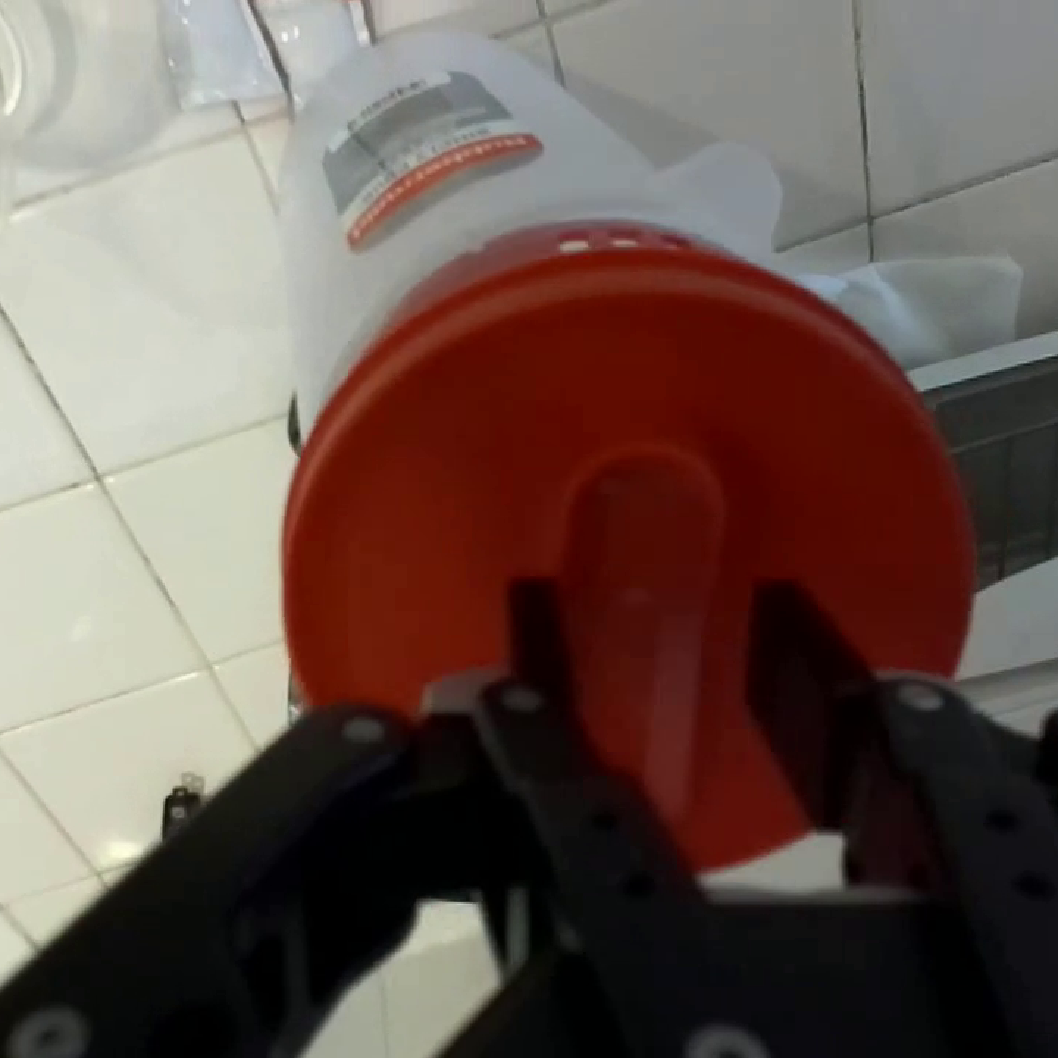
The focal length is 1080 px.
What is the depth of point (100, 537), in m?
0.466
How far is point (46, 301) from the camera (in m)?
0.407
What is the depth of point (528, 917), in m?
0.103
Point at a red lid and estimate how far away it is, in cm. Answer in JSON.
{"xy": [619, 423], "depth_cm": 16.4}
